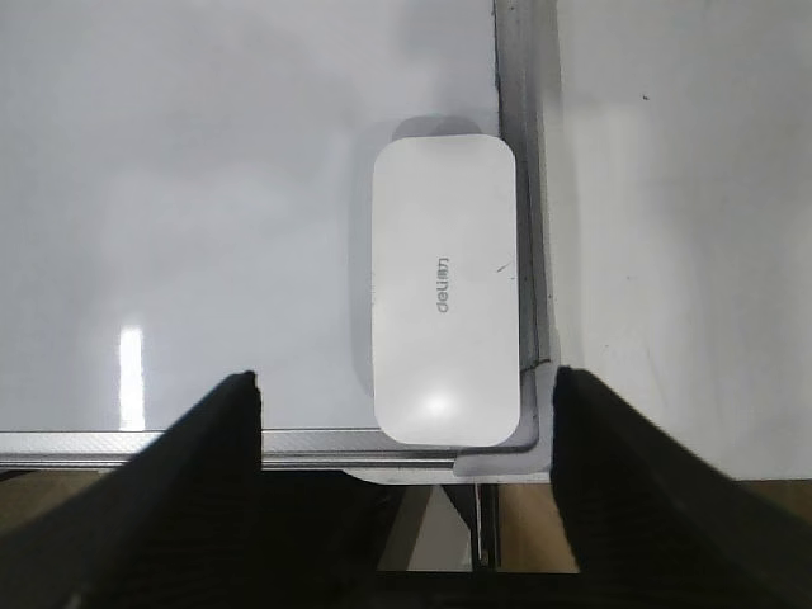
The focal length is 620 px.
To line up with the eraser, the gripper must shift right.
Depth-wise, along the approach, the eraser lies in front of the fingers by 13.4 cm.
